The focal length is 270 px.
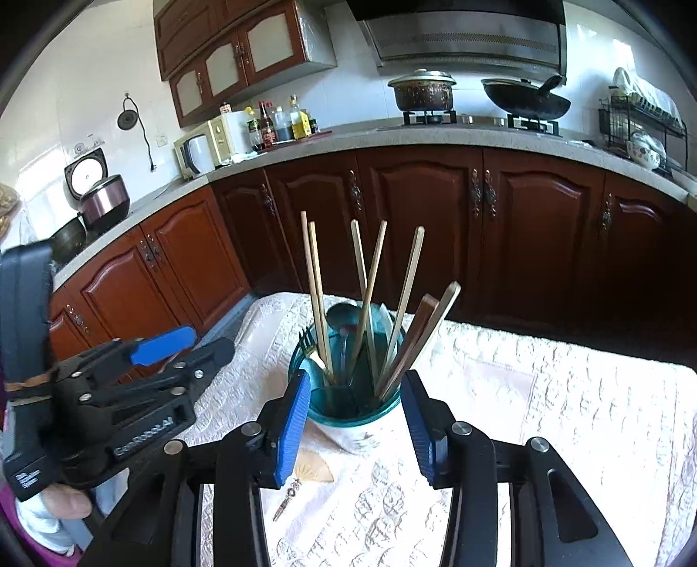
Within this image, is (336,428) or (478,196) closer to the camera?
(336,428)

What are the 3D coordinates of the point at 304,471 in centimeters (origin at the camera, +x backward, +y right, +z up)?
(-27.6, -5.5, -19.0)

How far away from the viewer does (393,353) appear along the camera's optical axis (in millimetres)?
247

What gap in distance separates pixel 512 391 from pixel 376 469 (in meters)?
0.190

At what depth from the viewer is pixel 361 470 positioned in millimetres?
270

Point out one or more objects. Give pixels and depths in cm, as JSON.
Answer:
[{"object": "chopsticks", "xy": [368, 296], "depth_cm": 25.8}, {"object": "teal-rimmed utensil cup", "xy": [348, 408], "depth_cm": 24.9}, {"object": "quilted desk", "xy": [566, 414], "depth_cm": 23.7}]

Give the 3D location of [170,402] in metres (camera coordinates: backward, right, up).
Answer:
(-0.093, -0.079, -0.040)

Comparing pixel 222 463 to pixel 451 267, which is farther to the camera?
pixel 451 267

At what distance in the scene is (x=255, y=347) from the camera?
417mm

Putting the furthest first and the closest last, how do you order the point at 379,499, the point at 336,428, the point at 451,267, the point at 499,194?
the point at 451,267
the point at 499,194
the point at 379,499
the point at 336,428

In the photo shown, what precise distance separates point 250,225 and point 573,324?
1.441 m

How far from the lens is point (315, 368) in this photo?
0.915 feet

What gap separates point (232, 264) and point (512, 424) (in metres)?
1.399

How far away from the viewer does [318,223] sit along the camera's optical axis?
3.274 ft

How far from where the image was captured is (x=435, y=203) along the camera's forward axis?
0.758 metres

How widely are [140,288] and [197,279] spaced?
1.027 feet

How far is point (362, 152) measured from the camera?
0.738 meters

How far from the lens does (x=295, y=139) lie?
1.093 metres
